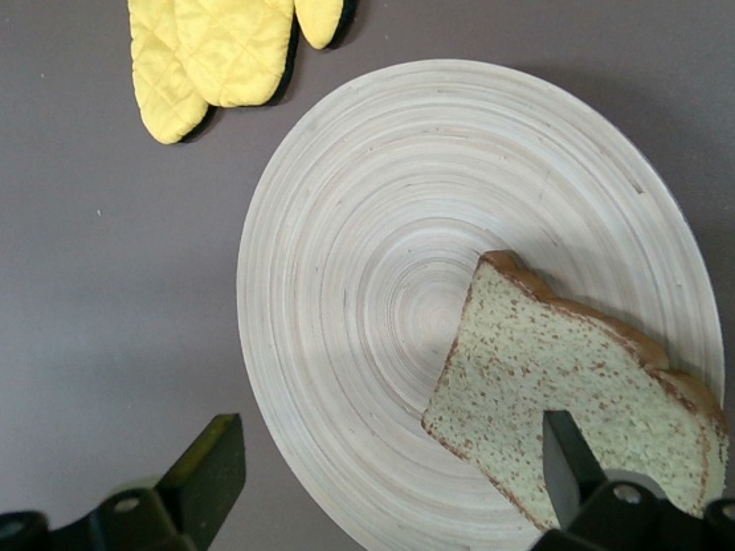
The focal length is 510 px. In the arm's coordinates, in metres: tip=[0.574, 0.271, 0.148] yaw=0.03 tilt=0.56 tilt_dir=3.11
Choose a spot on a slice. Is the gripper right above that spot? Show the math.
Slice: pixel (531, 352)
Going straight down, the gripper lands at: (525, 333)
Offset right in the picture ≈ 0.004 m
Offset up in the picture ≈ -0.009 m
Picture right, in the arm's axes = (cos(yaw), sin(yaw)) = (cos(0.03), sin(0.03)) = (1.000, 0.030)
Picture up, in the arm's axes = (-sin(yaw), cos(yaw)) = (-0.030, 1.000)
Move = offset right × picture right + offset up × picture up = 0.004 × (1.000, 0.030) + (-0.009) × (-0.030, 1.000) = (0.004, -0.009) m
Target = tip + move = (0.574, 0.271) + (0.004, -0.009) = (0.578, 0.262) m
Distance to move = √(0.004² + (-0.009)²) = 0.010 m
Lined up (within 0.02 m)? 0.010 < 0.02, so yes
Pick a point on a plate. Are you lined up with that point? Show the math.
Plate: pixel (428, 166)
Going straight down, the gripper lands at: (525, 333)
Offset right in the picture ≈ -0.062 m
Offset up in the picture ≈ 0.088 m
Picture right, in the arm's axes = (cos(yaw), sin(yaw)) = (cos(0.03), sin(0.03)) = (1.000, 0.030)
Picture up, in the arm's axes = (-sin(yaw), cos(yaw)) = (-0.030, 1.000)
Move = offset right × picture right + offset up × picture up = -0.062 × (1.000, 0.030) + 0.088 × (-0.030, 1.000) = (-0.065, 0.086) m
Target = tip + move = (0.574, 0.271) + (-0.065, 0.086) = (0.509, 0.357) m
Distance to move = √((-0.065)² + 0.086²) = 0.108 m
Lined up (within 0.02 m)? 0.108 ≥ 0.02, so no
